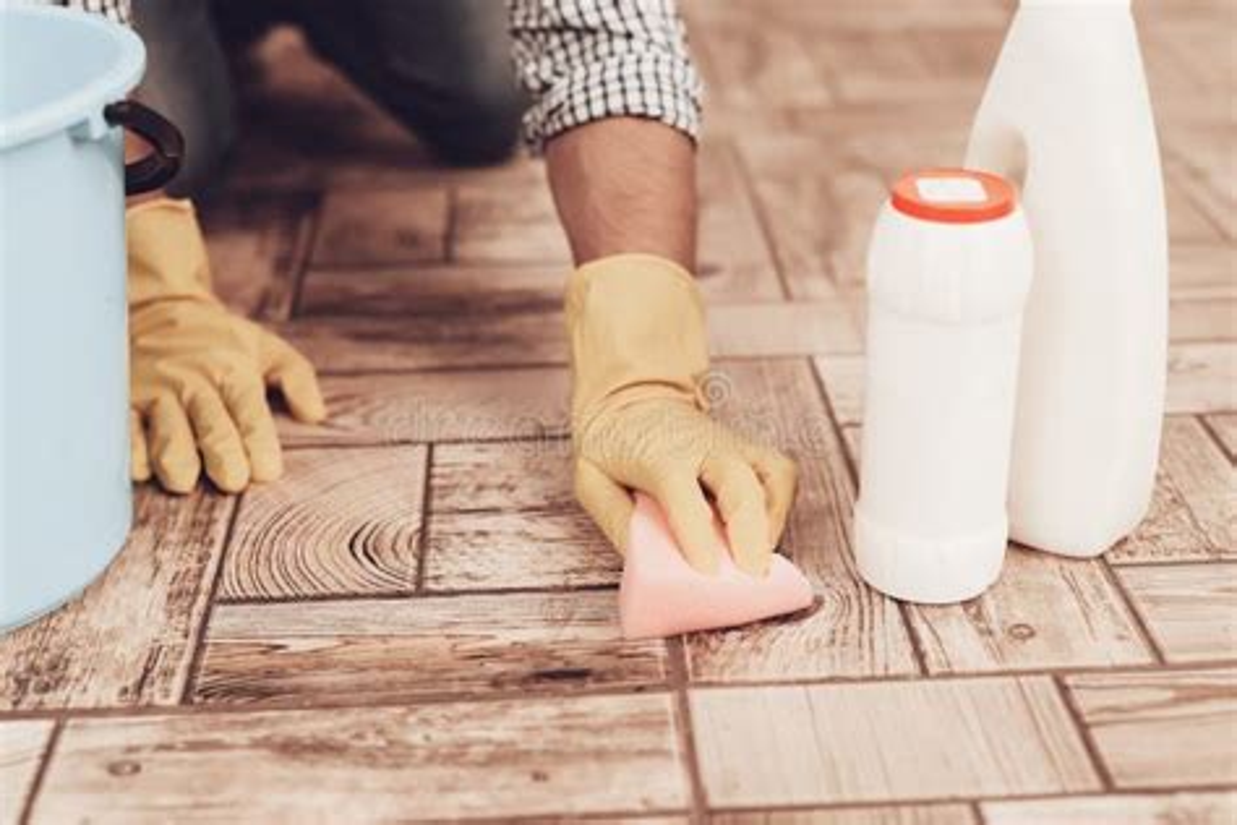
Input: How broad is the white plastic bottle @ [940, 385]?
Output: Width-wise, the white plastic bottle @ [940, 385] comes in at 0.07 meters.
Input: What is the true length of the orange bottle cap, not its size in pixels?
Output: The actual length of the orange bottle cap is close to 0.06 meters.
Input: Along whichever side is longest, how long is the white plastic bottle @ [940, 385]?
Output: The length of the white plastic bottle @ [940, 385] is about 0.20 meters.
